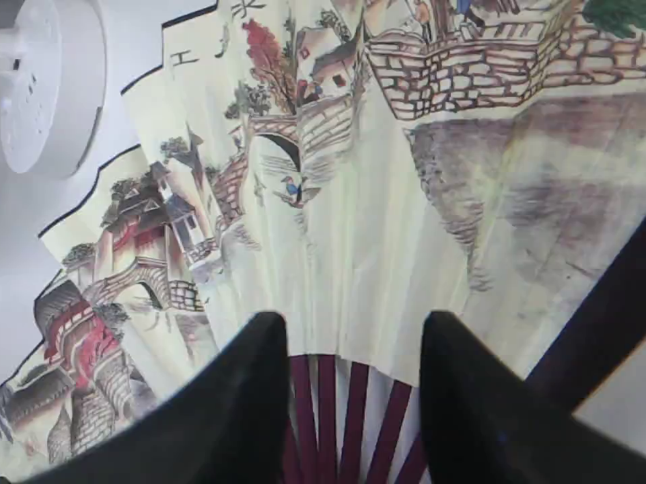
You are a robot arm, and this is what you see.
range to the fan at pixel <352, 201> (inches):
9
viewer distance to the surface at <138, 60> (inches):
16
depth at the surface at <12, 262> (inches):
25
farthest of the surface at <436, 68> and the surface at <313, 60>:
surface at <313, 60>
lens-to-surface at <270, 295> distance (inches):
11
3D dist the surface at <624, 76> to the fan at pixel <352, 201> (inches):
4
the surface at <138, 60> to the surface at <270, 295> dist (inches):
9
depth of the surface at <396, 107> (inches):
9
